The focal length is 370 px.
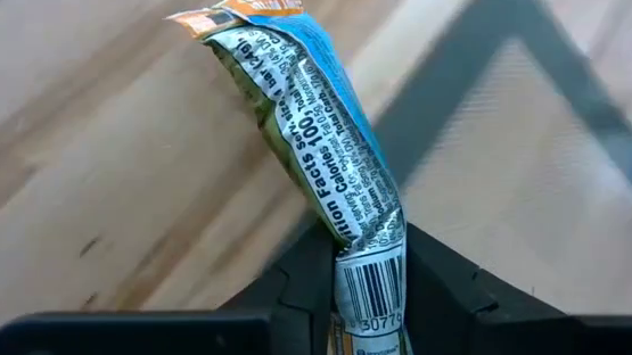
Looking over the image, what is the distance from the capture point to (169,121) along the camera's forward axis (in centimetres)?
11.0

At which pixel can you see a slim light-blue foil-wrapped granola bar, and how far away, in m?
(318, 139), 0.083 m

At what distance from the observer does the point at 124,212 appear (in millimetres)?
106

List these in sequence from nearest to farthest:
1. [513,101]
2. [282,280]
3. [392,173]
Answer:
[282,280] < [392,173] < [513,101]

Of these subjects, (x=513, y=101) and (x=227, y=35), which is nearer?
(x=227, y=35)

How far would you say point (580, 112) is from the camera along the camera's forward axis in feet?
0.553

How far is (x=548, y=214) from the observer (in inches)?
6.29

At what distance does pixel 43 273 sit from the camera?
10.0 cm

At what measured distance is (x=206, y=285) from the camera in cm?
11.2

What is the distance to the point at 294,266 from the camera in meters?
0.074

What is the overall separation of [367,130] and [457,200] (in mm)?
71

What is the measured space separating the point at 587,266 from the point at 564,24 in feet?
0.381

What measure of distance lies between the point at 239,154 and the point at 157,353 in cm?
8.5

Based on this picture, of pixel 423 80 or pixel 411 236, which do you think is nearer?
pixel 411 236

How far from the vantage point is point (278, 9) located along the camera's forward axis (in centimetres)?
9.3

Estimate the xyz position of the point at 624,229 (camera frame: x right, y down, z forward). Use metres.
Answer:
(0.158, 0.027, 0.177)

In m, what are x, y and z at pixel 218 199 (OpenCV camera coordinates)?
(-0.030, 0.007, 0.114)

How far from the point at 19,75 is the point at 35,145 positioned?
0.018m
